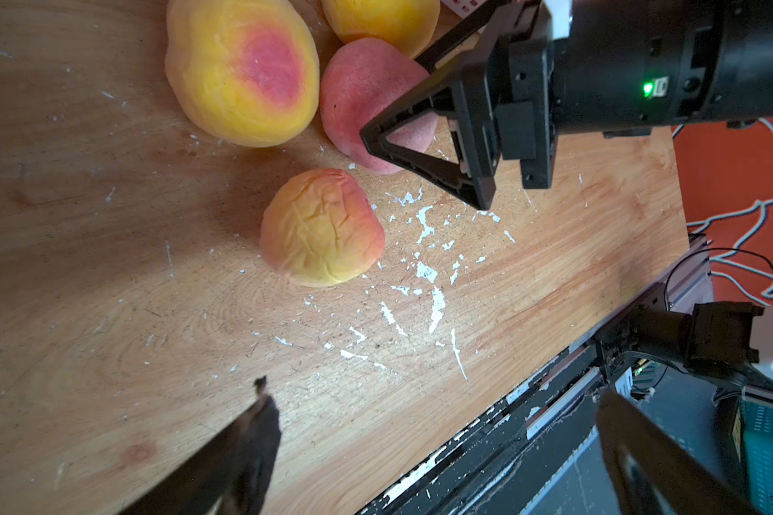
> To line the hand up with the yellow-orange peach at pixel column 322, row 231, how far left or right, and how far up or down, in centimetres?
left 5.8 centimeters, up 1.7 centimeters
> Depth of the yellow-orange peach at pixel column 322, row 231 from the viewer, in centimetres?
16.6 centimeters
